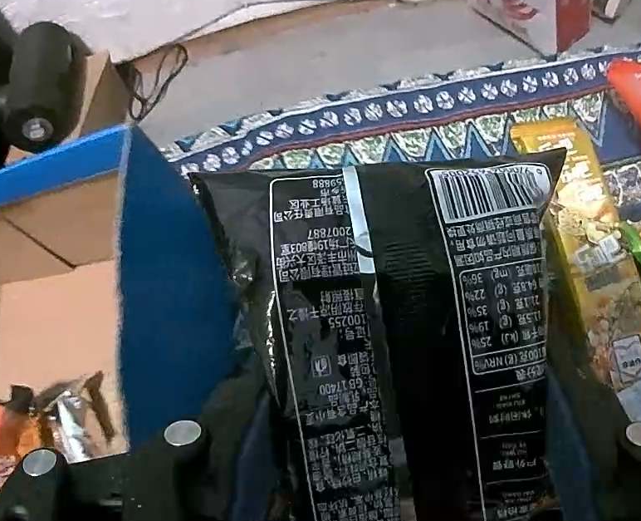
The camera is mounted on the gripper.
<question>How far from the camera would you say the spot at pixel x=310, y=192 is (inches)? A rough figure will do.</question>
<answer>Approx. 4 in.</answer>
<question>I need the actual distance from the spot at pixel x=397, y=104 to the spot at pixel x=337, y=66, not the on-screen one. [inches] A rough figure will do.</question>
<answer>Approx. 23 in.</answer>
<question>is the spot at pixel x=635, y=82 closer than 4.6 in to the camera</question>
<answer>No.</answer>
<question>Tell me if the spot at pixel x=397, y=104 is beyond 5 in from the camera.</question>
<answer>Yes.</answer>
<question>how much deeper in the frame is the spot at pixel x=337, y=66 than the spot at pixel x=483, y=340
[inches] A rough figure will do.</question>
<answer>Approx. 29 in.</answer>
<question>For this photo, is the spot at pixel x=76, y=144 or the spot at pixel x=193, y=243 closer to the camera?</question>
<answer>The spot at pixel x=76, y=144.</answer>
